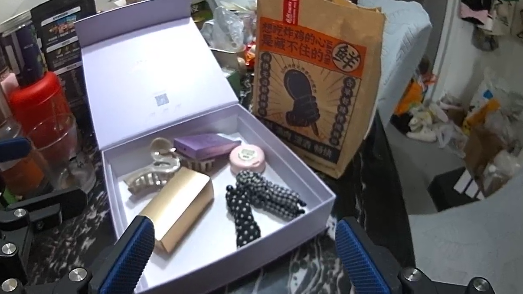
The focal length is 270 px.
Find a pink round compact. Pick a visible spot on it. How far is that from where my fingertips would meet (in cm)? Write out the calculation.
Where the fingertips would meet: at (247, 218), depth ≈ 12.9 cm
Pink round compact: at (246, 156), depth ≈ 36.6 cm
Ahead = object depth - fingertip depth = 36.6 - 12.9 = 23.7 cm
Right of the fingertips ≈ 0.1 cm
Down from the fingertips ≈ -2.0 cm
Total distance = √(ahead² + right² + down²) = √(23.7² + 0.1² + (-2.0)²) = 23.8 cm
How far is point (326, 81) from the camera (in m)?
0.298
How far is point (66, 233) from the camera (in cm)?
29.3
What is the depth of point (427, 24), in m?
0.413
